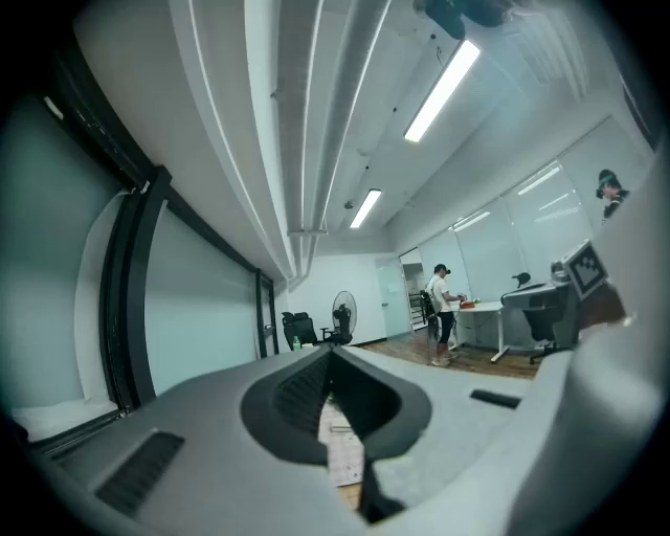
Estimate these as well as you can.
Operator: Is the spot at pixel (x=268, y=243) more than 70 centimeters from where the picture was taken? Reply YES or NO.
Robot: YES
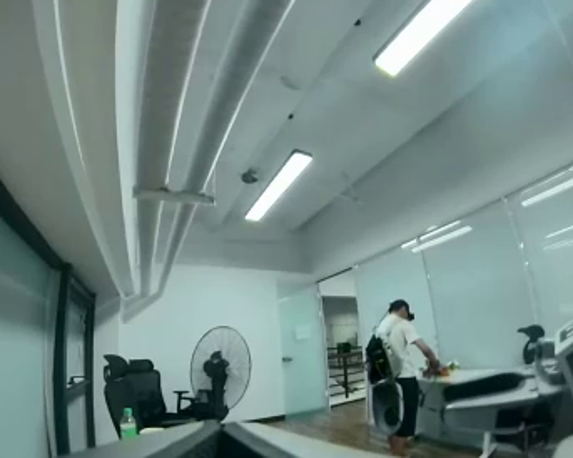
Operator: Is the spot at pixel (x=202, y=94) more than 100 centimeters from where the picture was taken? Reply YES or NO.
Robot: YES
